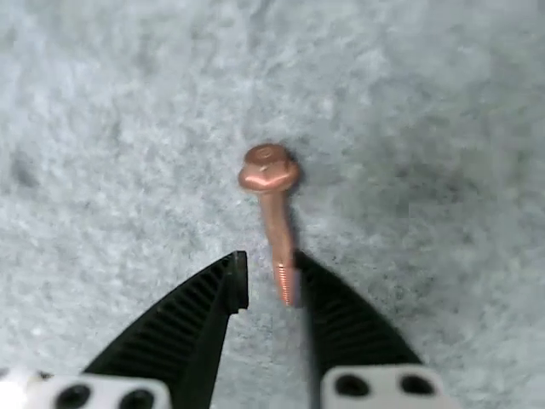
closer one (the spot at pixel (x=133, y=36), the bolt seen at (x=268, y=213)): spot at pixel (x=133, y=36)
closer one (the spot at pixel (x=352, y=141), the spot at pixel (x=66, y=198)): spot at pixel (x=352, y=141)
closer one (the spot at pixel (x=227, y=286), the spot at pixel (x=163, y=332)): spot at pixel (x=163, y=332)
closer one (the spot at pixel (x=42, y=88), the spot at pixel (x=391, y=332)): spot at pixel (x=391, y=332)
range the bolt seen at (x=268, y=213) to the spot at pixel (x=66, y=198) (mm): 81
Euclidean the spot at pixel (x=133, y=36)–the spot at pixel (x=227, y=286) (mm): 80
